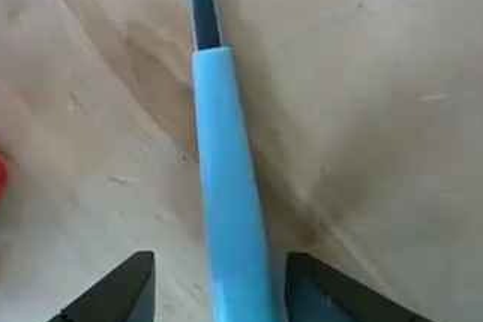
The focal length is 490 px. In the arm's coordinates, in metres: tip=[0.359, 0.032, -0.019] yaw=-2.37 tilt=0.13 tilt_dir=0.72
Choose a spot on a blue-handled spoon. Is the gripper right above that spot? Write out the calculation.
Blue-handled spoon: pixel (231, 273)
Going straight down, the gripper lands at: (224, 270)
Offset right in the picture ~ 0.002 m
Offset up in the picture ~ 0.006 m
Picture right, in the arm's axes = (cos(yaw), sin(yaw)) = (cos(-2.37), sin(-2.37)) = (-0.717, -0.697)
Picture up, in the arm's axes = (-sin(yaw), cos(yaw)) = (0.697, -0.717)
Move = offset right * picture right + offset up * picture up = 0.002 * (-0.717, -0.697) + 0.006 * (0.697, -0.717) = (0.003, -0.006) m
Goal = tip + move = (0.359, 0.032) + (0.003, -0.006) = (0.362, 0.026) m
Distance to move = sqrt(0.003**2 + (-0.006)**2) = 0.007 m
Lined up (within 0.02 m)? 0.007 < 0.02, so yes
